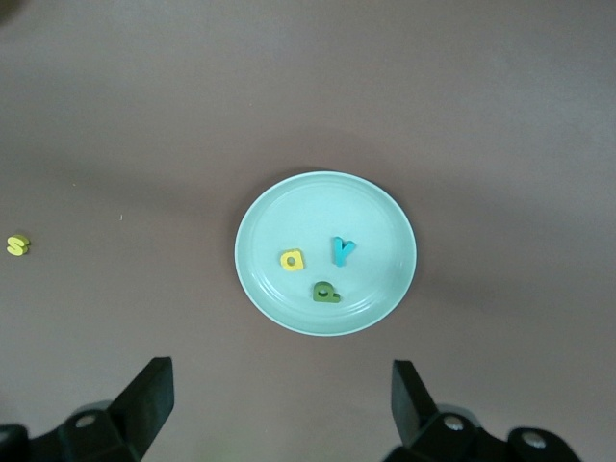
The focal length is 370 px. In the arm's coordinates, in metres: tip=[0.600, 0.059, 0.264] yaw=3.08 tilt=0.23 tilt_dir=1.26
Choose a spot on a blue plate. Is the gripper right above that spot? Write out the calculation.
Blue plate: pixel (311, 209)
Spot straight below the gripper: (311, 208)
Gap right in the picture ~ 0.000 m
Gap up in the picture ~ -0.001 m
Picture right, in the arm's axes = (cos(yaw), sin(yaw)) = (cos(3.08), sin(3.08)) = (-0.998, 0.062)
Picture up, in the arm's axes = (-sin(yaw), cos(yaw)) = (-0.062, -0.998)
Move = gap right * picture right + gap up * picture up = 0.000 * (-0.998, 0.062) + (-0.001) * (-0.062, -0.998) = (0.000, 0.001) m
Target = tip + move = (0.600, 0.059) + (0.000, 0.001) = (0.600, 0.060) m
Distance to move = sqrt(0.000**2 + 0.001**2) = 0.001 m
Lined up (within 0.02 m)? 0.001 < 0.02, so yes
